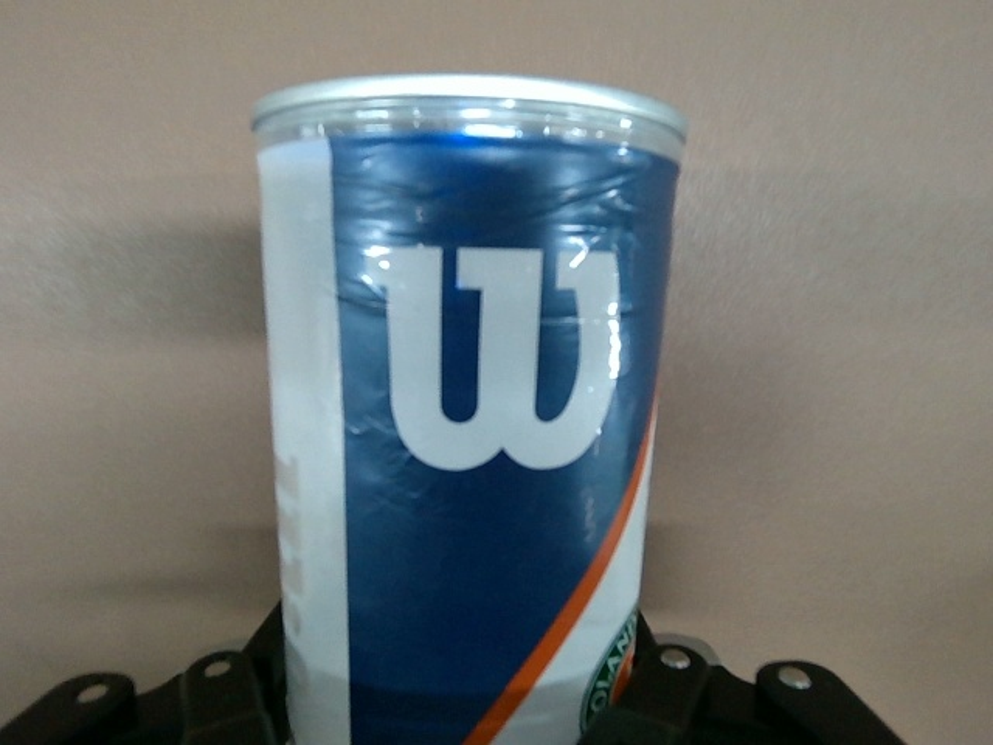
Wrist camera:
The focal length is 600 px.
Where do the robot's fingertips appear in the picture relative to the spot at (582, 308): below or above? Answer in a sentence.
The robot's fingertips appear below the spot at (582, 308) in the picture.
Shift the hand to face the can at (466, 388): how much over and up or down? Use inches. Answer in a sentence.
To face the can at (466, 388) head-on, the hand should translate 0.2 inches to the right and 2.6 inches up.
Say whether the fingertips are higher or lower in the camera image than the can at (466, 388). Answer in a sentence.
The fingertips are lower in the camera image.
